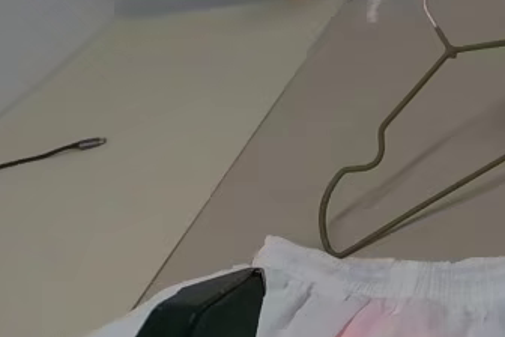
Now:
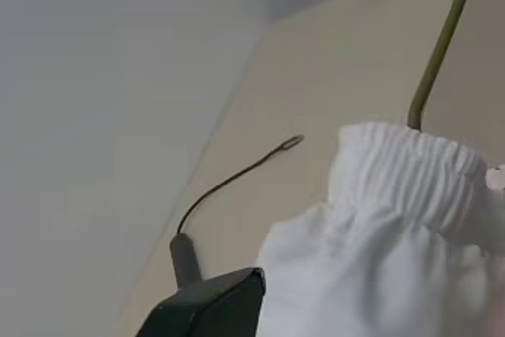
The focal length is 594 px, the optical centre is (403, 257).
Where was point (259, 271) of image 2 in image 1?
on the gripper
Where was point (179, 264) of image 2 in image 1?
out of view
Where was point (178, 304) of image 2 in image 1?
on the gripper
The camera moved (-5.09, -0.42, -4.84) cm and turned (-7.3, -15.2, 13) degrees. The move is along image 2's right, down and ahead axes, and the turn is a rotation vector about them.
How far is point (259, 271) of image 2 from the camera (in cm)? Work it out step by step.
Match in image 1: it moves with the camera, so can't triangulate
Depth ≈ 10.5 cm
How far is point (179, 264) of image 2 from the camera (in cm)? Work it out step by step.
Match in image 1: out of view, so can't triangulate
Depth ≈ 67.9 cm
